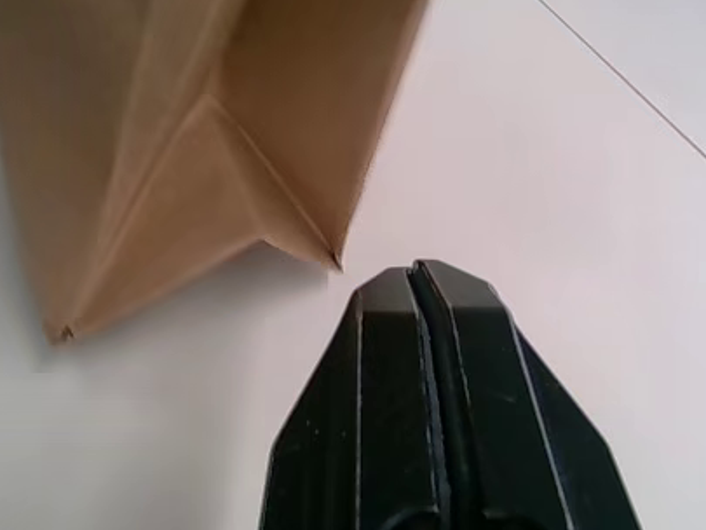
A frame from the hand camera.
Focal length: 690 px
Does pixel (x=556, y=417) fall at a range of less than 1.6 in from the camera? no
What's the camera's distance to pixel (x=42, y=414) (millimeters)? Close to 145 mm.
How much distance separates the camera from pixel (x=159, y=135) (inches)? Depth: 5 in.
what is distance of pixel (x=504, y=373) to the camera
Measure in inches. The depth is 3 in.
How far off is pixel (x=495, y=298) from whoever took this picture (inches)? 3 in from the camera.
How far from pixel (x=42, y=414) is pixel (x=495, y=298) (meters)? Looks like 0.11 m.
